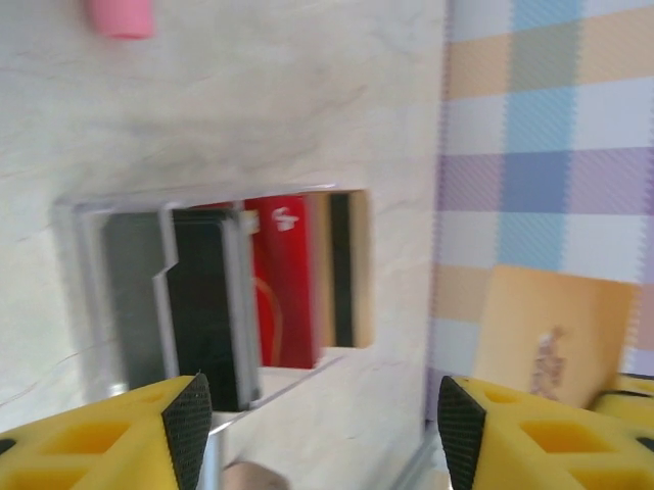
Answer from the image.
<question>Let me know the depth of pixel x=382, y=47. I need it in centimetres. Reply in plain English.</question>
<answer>It's roughly 39.7 cm from the lens.</answer>
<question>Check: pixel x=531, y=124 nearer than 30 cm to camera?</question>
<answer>No.</answer>
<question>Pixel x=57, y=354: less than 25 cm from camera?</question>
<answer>Yes.</answer>
